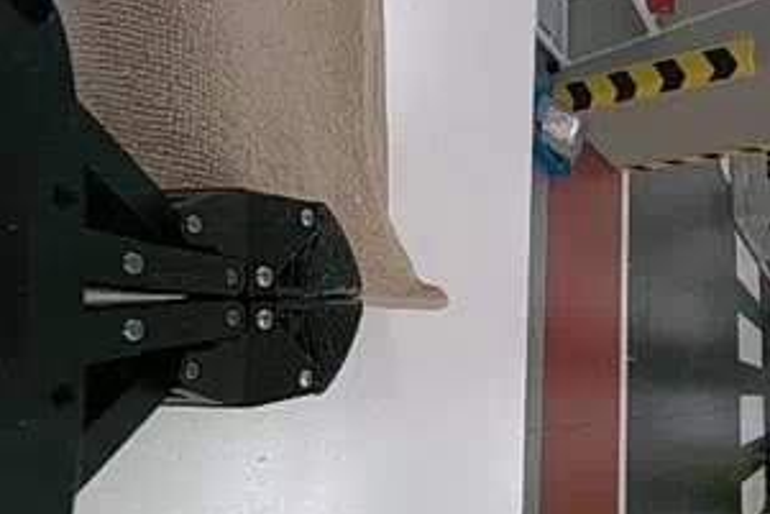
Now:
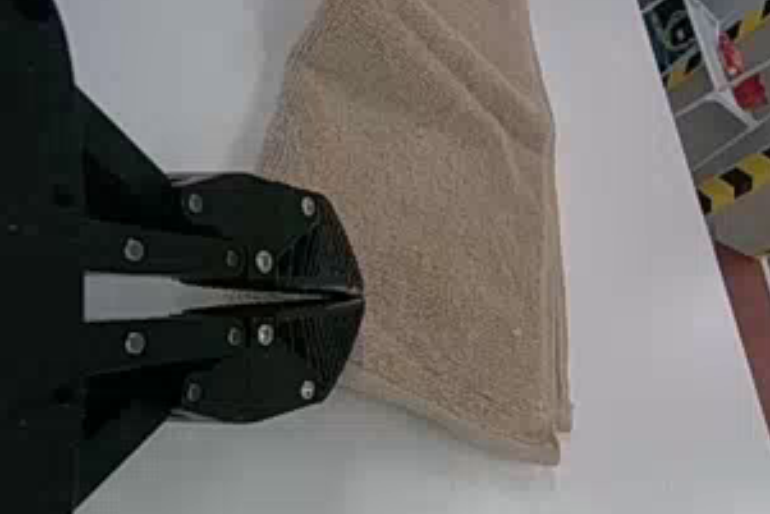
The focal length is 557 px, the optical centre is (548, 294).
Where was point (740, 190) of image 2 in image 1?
[622, 95]
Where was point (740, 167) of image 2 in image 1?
[629, 71]
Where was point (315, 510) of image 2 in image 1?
out of view
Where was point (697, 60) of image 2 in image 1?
out of view
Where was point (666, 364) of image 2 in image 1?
[424, 206]
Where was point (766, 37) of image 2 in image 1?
out of view
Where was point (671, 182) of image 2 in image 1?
[508, 17]
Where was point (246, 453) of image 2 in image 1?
out of view
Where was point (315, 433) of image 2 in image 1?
out of view
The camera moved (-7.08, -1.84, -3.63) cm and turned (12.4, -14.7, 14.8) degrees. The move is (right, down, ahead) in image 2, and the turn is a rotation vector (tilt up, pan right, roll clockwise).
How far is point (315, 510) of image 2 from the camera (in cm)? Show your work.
In image 1: out of view, so can't triangulate
Estimated depth ≈ 19.4 cm
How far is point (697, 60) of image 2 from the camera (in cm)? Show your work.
In image 1: out of view, so can't triangulate
Estimated depth ≈ 245.2 cm
